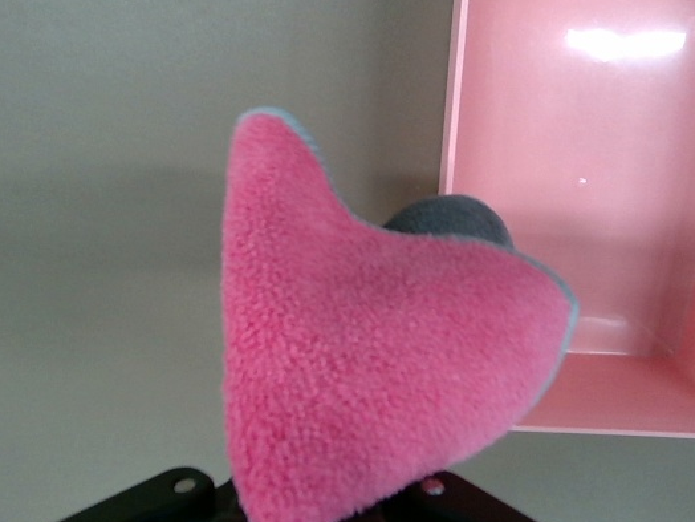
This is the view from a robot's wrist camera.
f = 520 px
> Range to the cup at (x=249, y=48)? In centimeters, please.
The camera can't see the cup from here.
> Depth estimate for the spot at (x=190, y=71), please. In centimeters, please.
Depth: 39.1 cm.
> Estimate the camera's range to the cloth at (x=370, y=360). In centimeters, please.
Depth: 11.2 cm.
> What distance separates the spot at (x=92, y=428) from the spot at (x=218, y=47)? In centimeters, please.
Best guess: 37.0 cm.
